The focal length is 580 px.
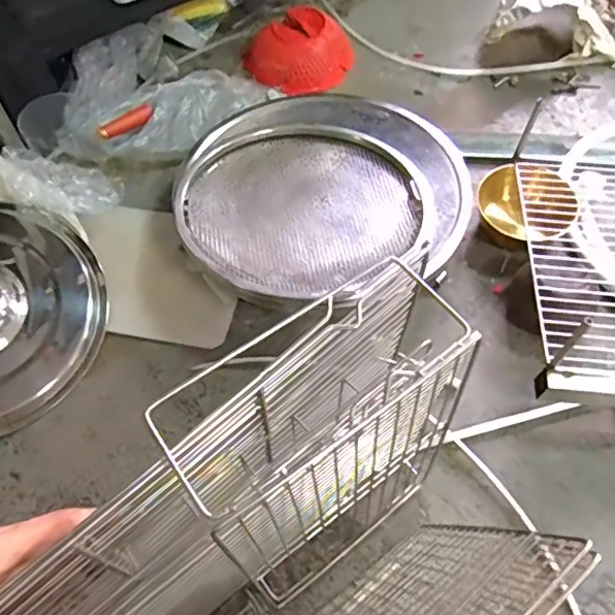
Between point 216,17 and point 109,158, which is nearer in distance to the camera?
point 109,158

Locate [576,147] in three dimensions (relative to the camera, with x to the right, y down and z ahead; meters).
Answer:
(0.389, -0.232, 0.833)

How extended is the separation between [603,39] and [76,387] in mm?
983

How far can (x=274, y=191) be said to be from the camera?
78.7cm

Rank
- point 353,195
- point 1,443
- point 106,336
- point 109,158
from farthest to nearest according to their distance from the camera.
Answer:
1. point 109,158
2. point 353,195
3. point 106,336
4. point 1,443

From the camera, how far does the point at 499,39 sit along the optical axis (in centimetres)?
100.7

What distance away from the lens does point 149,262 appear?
29.72 inches

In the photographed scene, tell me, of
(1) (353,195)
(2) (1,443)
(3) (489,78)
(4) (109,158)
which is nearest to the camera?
(2) (1,443)

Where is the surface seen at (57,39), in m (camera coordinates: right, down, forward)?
(-0.341, -0.365, 0.785)

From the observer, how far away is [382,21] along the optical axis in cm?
108.9

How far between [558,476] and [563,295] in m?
0.197

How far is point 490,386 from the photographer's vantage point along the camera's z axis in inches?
25.82

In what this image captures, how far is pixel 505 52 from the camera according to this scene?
3.404 feet

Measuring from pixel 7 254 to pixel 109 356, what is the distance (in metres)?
0.196

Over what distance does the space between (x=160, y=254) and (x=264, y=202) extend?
0.505 feet

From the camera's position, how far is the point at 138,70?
0.955 m

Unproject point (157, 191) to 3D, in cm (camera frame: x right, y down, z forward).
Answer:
(-22.0, -17.0, 84.5)

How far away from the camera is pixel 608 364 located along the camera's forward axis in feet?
1.986

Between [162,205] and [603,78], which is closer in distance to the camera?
[162,205]

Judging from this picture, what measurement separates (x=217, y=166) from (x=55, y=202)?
0.710 feet

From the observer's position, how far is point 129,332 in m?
0.717

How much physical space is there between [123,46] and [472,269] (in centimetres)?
67.3
